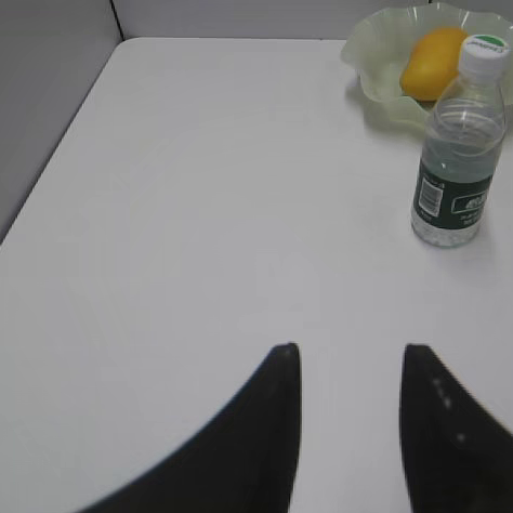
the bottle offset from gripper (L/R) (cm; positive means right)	8.5
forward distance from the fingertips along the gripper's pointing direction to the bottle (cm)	27.7
